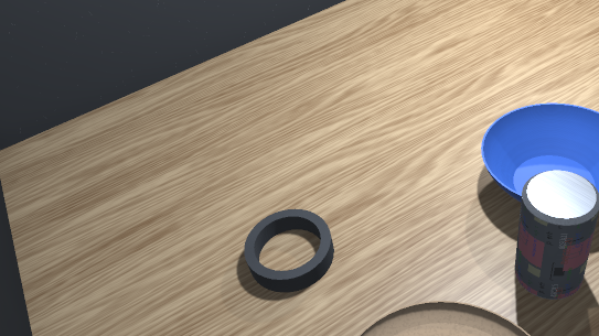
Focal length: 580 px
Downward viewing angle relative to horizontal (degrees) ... 43 degrees
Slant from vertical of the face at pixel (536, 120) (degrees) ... 31 degrees
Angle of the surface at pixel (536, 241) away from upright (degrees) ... 0 degrees
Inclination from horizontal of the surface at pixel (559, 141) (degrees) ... 49 degrees
